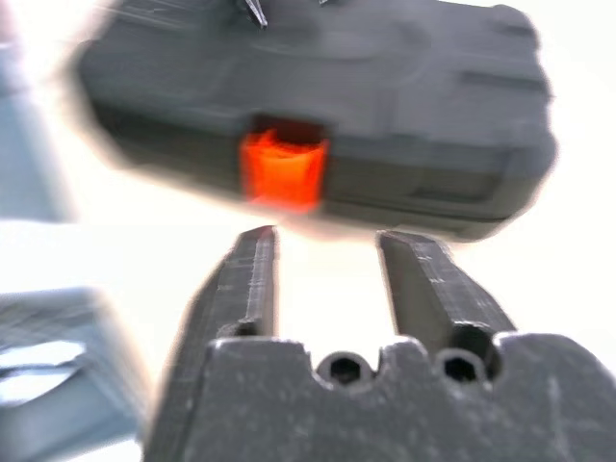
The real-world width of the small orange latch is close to 0.036 m.
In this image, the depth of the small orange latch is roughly 0.165 m.
